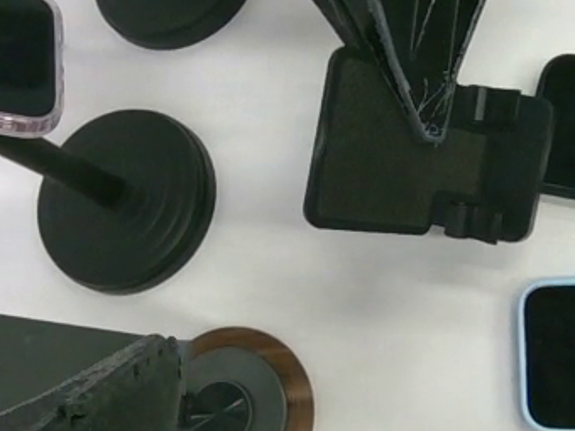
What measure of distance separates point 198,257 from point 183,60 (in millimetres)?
129

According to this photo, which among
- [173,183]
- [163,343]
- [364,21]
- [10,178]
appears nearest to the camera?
[163,343]

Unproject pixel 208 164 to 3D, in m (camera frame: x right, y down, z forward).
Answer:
(-0.044, -0.029, 0.443)

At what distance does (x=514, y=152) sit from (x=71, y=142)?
0.913 ft

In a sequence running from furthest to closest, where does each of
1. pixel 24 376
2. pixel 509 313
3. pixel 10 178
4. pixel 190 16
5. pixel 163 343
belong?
pixel 10 178 > pixel 190 16 > pixel 509 313 > pixel 24 376 > pixel 163 343

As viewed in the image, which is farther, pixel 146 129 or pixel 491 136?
pixel 146 129

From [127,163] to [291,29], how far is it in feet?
0.413

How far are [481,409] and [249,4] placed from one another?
282mm

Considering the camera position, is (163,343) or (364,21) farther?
(364,21)

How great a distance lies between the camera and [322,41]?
1.451 feet

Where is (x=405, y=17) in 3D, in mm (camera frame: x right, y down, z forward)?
(44, -72, 269)

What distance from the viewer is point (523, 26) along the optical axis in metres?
0.397

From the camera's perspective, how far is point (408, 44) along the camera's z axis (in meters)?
0.273

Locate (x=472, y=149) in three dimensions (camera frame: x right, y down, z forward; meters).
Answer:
(0.080, -0.028, 0.309)

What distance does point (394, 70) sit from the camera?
0.895ft

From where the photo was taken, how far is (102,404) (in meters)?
0.113

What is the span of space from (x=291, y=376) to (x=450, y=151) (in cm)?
15.4

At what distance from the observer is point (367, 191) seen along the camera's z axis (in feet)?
0.956

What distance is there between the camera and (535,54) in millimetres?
390

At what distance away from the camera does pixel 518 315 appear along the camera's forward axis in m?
0.351

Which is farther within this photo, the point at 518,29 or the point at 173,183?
the point at 173,183

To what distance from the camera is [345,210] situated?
289 mm

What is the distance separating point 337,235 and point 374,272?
0.101 feet
